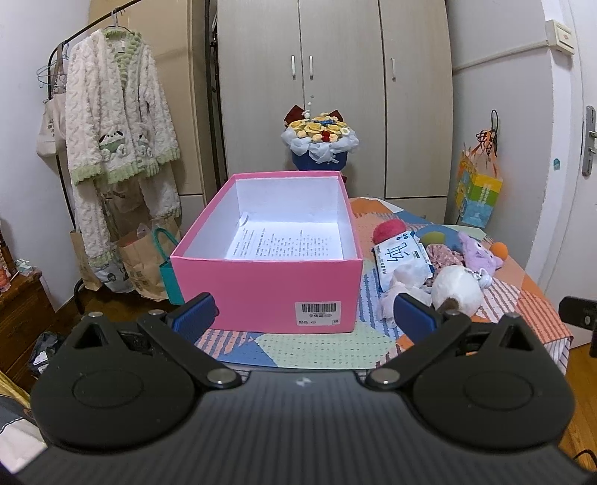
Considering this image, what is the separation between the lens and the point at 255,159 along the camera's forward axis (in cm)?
116.5

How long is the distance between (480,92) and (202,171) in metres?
1.33

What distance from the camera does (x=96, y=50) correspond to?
0.65 meters

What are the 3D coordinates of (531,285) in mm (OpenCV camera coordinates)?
(403, 99, 354)

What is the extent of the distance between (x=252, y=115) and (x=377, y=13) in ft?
2.41

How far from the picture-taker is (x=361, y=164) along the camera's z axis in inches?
46.70

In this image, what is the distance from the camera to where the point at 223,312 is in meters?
0.31

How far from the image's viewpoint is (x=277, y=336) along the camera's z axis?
314 millimetres

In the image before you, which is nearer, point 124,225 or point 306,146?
point 306,146

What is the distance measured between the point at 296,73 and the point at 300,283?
1.02 metres

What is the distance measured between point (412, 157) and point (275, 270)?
1.11 meters

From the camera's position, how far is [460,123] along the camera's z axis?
108.6 cm

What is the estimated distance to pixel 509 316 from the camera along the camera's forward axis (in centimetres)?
7.6

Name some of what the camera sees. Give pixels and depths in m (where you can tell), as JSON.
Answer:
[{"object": "printed sheet", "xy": [287, 244], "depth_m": 0.496}, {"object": "open pink box", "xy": [268, 287], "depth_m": 0.281}, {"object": "fuzzy robe", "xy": [119, 131], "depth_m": 0.840}, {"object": "tissue pack", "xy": [400, 259]}, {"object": "white plush sheep", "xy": [457, 288], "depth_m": 0.286}]

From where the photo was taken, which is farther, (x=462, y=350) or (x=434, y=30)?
(x=434, y=30)

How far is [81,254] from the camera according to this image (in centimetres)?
112.4

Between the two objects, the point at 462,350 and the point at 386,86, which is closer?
the point at 462,350

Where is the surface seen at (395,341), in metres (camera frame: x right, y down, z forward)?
(0.111, 0.132, 0.296)
